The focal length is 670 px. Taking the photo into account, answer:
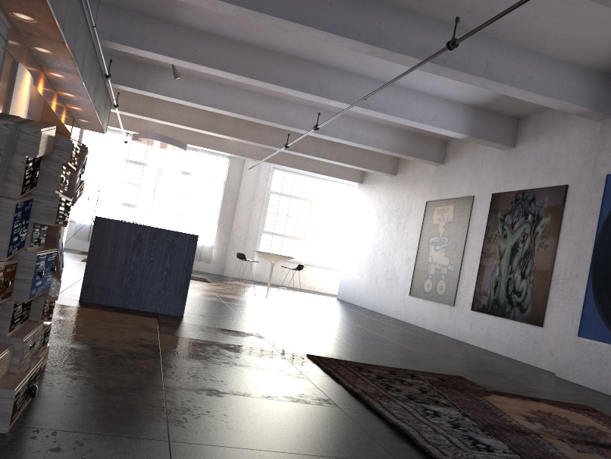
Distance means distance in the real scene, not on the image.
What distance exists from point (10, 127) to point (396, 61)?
19.8 ft

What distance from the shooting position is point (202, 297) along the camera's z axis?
11.3 m

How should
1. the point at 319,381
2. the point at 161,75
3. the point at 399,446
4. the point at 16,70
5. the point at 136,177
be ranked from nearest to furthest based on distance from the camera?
the point at 399,446
the point at 319,381
the point at 16,70
the point at 161,75
the point at 136,177

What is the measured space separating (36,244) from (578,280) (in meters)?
7.16

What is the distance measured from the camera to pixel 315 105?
13458 millimetres

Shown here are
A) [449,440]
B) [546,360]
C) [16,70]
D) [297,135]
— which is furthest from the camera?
[297,135]

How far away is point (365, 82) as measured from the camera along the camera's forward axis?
10.8 meters

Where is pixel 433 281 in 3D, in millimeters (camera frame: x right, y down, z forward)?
(2605, 1065, 13515)

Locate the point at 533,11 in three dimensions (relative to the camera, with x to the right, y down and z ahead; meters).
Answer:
(2.44, -2.34, 7.15)

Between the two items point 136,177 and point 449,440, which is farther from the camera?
point 136,177

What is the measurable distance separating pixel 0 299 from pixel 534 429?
3.43 metres

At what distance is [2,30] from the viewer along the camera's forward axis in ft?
15.9

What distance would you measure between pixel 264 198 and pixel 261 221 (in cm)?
76

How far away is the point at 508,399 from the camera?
18.5 ft

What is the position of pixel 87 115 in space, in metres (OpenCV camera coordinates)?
(-3.81, -1.98, 12.20)

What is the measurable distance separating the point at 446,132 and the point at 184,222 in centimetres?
1202

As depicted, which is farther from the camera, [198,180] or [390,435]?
[198,180]

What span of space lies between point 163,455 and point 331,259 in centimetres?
2006

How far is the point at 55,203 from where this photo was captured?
10.4 feet

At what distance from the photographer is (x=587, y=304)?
27.1ft

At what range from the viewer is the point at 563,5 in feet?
22.5

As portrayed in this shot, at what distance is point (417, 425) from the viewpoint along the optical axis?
13.2 feet
